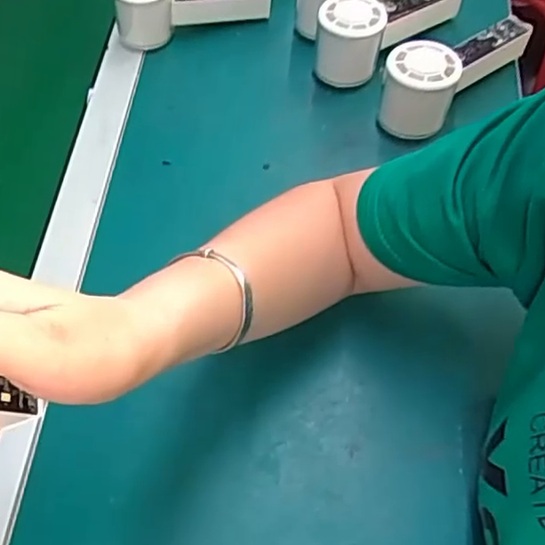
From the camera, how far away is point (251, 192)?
549 millimetres

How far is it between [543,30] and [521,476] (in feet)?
3.867

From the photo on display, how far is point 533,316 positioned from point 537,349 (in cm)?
1.7

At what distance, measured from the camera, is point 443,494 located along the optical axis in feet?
1.346

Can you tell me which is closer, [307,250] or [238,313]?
[238,313]

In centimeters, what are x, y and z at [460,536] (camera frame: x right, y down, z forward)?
(11.6, 16.5, 40.1)

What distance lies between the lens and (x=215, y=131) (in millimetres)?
578

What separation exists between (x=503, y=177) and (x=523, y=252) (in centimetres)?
3.7

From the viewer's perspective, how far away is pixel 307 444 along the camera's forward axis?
42.4cm

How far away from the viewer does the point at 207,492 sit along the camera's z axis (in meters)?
0.412

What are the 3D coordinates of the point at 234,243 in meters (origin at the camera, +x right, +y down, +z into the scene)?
(-0.022, -0.016, 0.354)

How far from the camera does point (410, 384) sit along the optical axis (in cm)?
44.1

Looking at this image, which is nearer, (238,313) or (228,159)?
(238,313)

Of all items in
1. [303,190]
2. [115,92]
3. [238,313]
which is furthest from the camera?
[115,92]

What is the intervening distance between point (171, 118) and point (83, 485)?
337 millimetres

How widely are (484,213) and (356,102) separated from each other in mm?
290

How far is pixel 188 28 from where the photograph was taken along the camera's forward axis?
63.2cm

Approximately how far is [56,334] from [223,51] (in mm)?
484

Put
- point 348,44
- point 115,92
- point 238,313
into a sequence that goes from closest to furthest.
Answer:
point 238,313
point 348,44
point 115,92

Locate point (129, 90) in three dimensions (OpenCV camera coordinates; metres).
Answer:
(-0.142, -0.179, 0.620)

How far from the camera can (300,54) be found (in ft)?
2.060

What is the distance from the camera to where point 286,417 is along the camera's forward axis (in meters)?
0.433

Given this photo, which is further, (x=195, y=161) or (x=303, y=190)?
(x=195, y=161)
